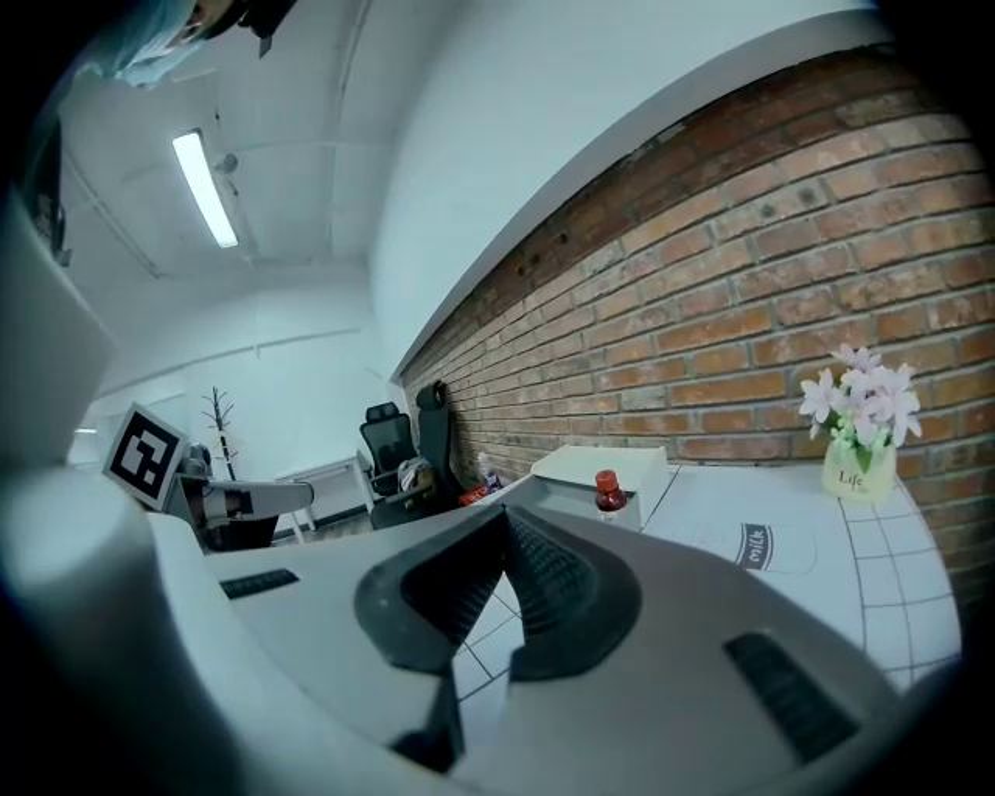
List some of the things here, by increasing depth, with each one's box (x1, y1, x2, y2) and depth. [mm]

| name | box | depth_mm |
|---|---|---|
| bottle with red cap | [595, 470, 627, 521] | 298 |
| white box | [530, 446, 672, 530] | 338 |
| black office chair | [370, 381, 465, 529] | 1426 |
| white desk | [275, 451, 373, 544] | 2230 |
| black office chair | [359, 403, 417, 496] | 2310 |

